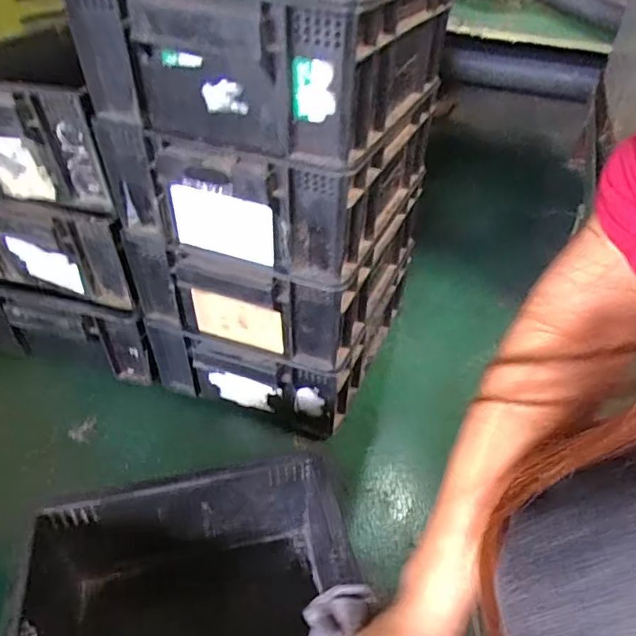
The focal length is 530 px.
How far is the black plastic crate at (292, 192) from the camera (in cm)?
56.9
